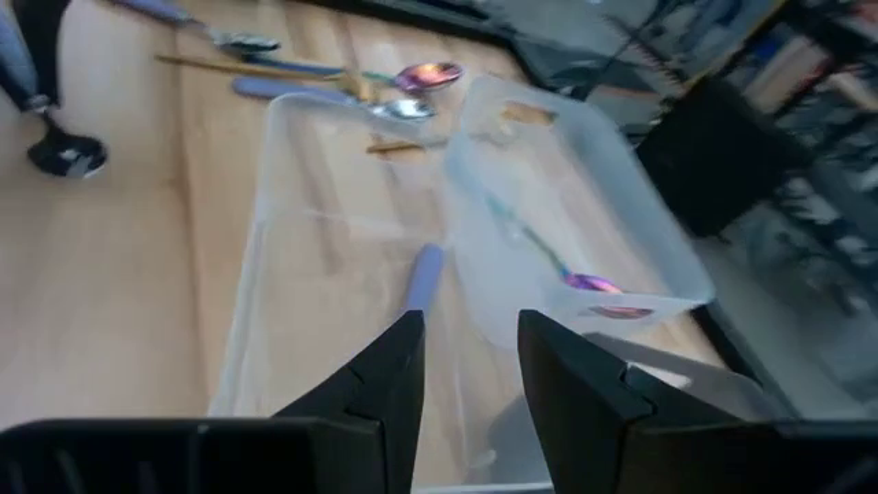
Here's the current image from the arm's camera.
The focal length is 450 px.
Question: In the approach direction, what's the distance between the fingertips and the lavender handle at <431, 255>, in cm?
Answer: It's 19.3 centimeters.

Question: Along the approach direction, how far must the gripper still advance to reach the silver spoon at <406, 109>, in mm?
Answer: Roughly 327 millimeters.

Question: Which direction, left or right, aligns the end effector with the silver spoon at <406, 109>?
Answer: Left, that's it.

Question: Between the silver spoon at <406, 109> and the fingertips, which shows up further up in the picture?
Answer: The silver spoon at <406, 109> is further up in the picture.

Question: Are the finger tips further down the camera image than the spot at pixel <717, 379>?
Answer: No.

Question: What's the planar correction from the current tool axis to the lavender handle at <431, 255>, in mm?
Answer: The alignment correction needed for the lavender handle at <431, 255> in the tool frame is 14 millimeters left and 58 millimeters down.

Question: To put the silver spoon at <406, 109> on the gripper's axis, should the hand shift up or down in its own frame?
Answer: In gripper coordinates, pointing straight at the silver spoon at <406, 109> requires the gripper to move up.

